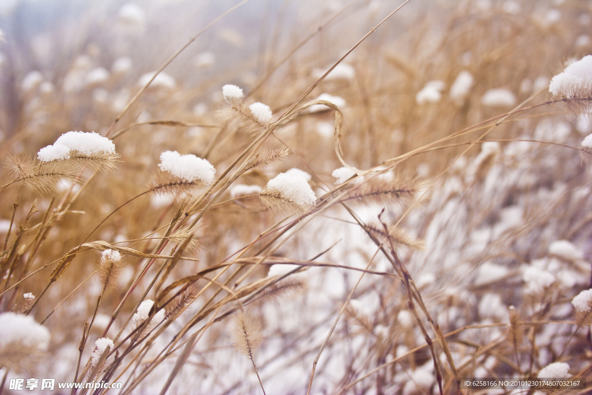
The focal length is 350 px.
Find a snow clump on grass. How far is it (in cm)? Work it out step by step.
Location: (77, 146)
Opposite edges: (37, 152), (112, 141)
Apparent size = sqrt((112 - 37)^2 + (152 - 141)^2) = 76 px
Actual size: about 4.3 cm
Distance = focal length * actual size / apparent size = 350 * 4.3 / 76 = 19.8 cm
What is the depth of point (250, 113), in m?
0.250
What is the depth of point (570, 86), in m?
0.223
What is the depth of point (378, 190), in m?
0.249
